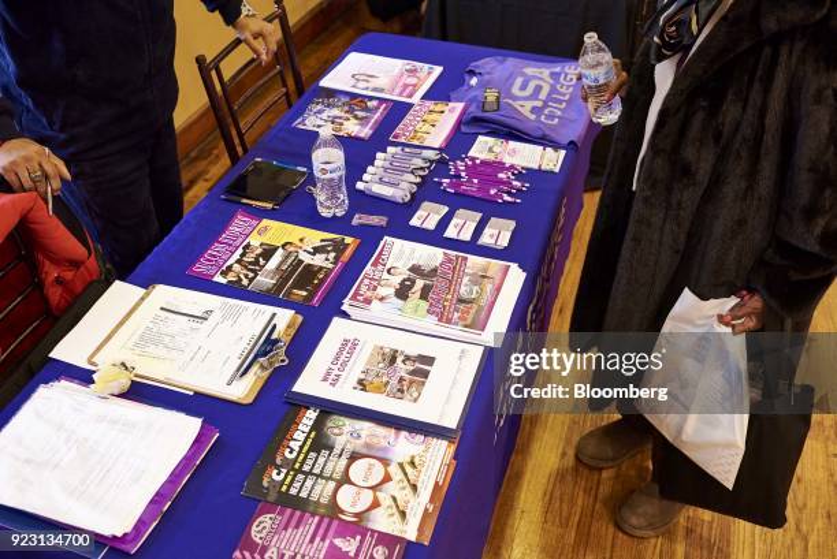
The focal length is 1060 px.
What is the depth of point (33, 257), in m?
1.741
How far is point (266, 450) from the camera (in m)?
1.547
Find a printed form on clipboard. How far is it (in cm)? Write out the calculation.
Pixel: (200, 341)
Endpoints: (107, 338), (285, 343)
Span in pixels = √((285 - 107)² + (343 - 338)²) = 178 px
True span ≈ 28.3 cm
Distance = focal length · true span / span in pixels = 1060 · 28.3 / 178 = 168.5 cm
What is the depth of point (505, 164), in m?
2.029
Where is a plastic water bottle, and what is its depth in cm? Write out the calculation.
Pixel: (598, 81)
Endpoints: (590, 33), (606, 125)
Span in pixels = √((606 - 590)² + (125 - 33)²) = 93 px
True span ≈ 17.1 cm
Distance = focal length · true span / span in pixels = 1060 · 17.1 / 93 = 194.9 cm
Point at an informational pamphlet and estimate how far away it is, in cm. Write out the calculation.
Pixel: (356, 473)
Endpoints: (263, 457), (446, 489)
Span in pixels = √((446 - 263)² + (489 - 457)²) = 186 px
True span ≈ 26.7 cm
Distance = focal length · true span / span in pixels = 1060 · 26.7 / 186 = 152.2 cm
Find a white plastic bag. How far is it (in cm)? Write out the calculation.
Pixel: (702, 387)
Endpoints: (687, 289), (715, 479)
Span in pixels = √((715 - 687)² + (479 - 289)²) = 192 px
True span ≈ 32.9 cm
Distance = focal length · true span / span in pixels = 1060 · 32.9 / 192 = 181.6 cm
